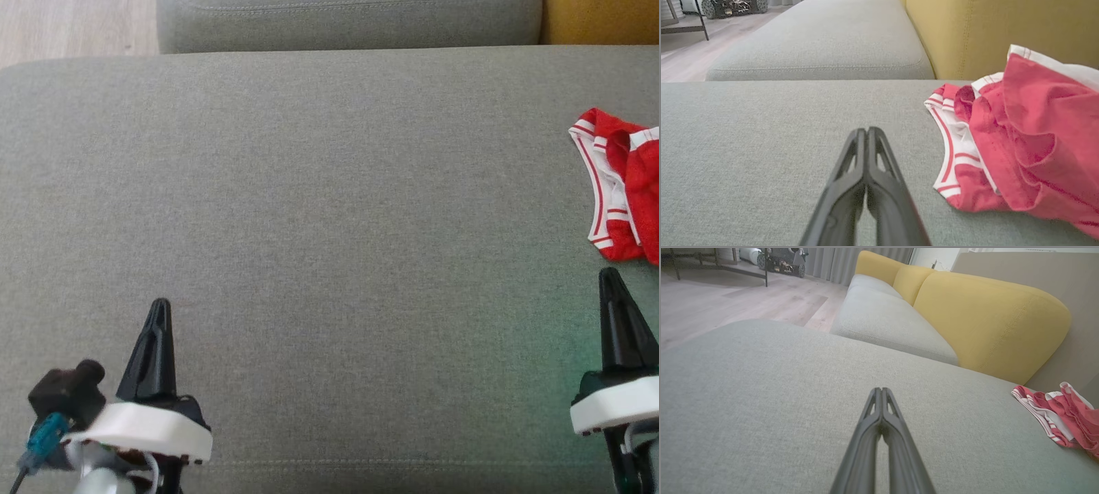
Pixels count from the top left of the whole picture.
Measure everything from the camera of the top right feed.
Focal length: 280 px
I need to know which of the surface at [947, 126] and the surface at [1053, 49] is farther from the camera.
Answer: the surface at [1053, 49]
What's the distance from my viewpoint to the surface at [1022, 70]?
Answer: 25.1 cm
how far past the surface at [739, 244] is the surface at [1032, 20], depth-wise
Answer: 32.5 cm
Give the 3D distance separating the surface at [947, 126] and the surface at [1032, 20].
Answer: 35.1 cm
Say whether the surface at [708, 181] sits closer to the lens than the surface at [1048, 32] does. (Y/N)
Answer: Y
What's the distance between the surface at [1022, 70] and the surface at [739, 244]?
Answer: 26.6 cm
